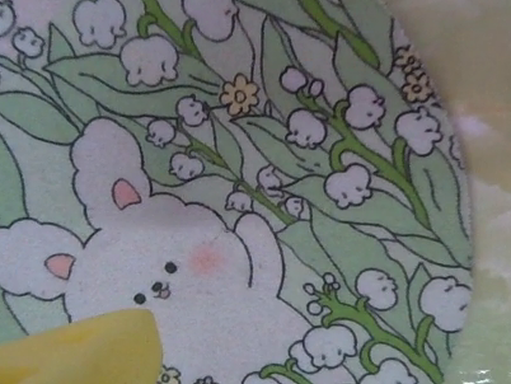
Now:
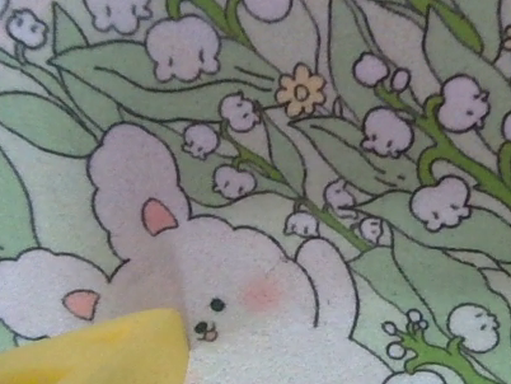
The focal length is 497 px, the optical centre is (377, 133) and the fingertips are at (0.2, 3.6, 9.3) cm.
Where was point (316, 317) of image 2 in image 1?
[250, 279]
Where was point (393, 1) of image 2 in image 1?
[310, 28]
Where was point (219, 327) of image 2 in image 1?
[171, 286]
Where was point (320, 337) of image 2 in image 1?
[254, 296]
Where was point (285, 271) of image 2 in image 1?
[225, 240]
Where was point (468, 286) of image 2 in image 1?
[371, 254]
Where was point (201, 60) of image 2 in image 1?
[163, 69]
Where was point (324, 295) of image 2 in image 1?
[257, 260]
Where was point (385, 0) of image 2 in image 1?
[304, 27]
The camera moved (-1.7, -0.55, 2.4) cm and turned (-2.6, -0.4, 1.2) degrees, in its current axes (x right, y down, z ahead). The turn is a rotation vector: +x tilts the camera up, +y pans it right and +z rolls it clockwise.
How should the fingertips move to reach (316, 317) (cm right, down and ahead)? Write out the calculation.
In image 1: (250, 279)
Lens distortion: small
With the camera's turn undone = (250, 279) rotated by (2.6, 0.4, -1.2) degrees = (258, 257)
Disparity in y = 257 - 317 = -60 px
Pixels from centre = 257 - 133 = 124 px
Depth = (focal length × move down - pixels from centre × move ahead) / disparity = (497 × (-0.55) - 124 × 2.4) / (-60) = (-273.35 - 297.6) / (-60) = -570.95 / (-60) = 9.5 cm
Right of the camera = (x - centre x) × depth / focal length = (316 - 377) × 9.5 / 497 = -1.2 cm
Down from the camera = (y - centre y) × depth / focal length = (317 - 133) × 9.5 / 497 = 3.5 cm
From the fingertips = (right, down, depth) - fingertips = (-1.2, 3.5, 9.5) - (0.2, 3.6, 9.3) = (-1.4, -0.1, 0.2) cm
Would the fingertips close on that exact spot? yes
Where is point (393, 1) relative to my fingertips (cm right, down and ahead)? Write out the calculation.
In image 1: (310, 28)
Lens distortion: small
With the camera's turn undone = (310, 28) rotated by (2.6, 0.4, -1.2) degrees = (310, 6)
Disparity in x = 310 - 393 = -83 px
Pixels from centre = 310 - 377 = -67 px
Depth = (focal length × move right - pixels from centre × move ahead) / disparity = (497 × (-1.7) - (-67) × 2.4) / (-83) = (-844.9 - (-160.8)) / (-83) = -684.1 / (-83) = 8.2 cm
Right of the camera = (x - centre x) × depth / focal length = (393 - 377) × 8.2 / 497 = 0.3 cm
Down from the camera = (y - centre y) × depth / focal length = (1 - 133) × 8.2 / 497 = -2.2 cm
From the fingertips = (right, down, depth) - fingertips = (0.3, -2.2, 8.2) - (0.2, 3.6, 9.3) = (0.1, -5.8, -1.1) cm
Would the fingertips close on that exact spot? no
